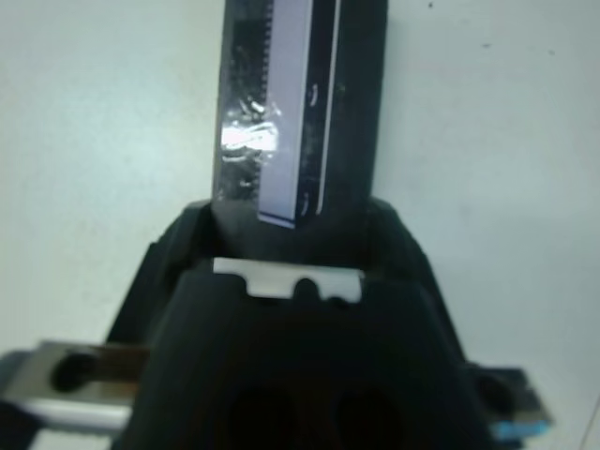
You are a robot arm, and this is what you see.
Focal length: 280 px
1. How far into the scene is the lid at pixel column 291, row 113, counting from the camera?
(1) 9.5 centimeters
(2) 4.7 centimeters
1
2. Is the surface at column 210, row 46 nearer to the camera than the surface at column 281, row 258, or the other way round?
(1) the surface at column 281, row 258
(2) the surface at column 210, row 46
1
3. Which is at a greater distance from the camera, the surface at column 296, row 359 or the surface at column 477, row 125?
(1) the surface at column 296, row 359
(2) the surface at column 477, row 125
2
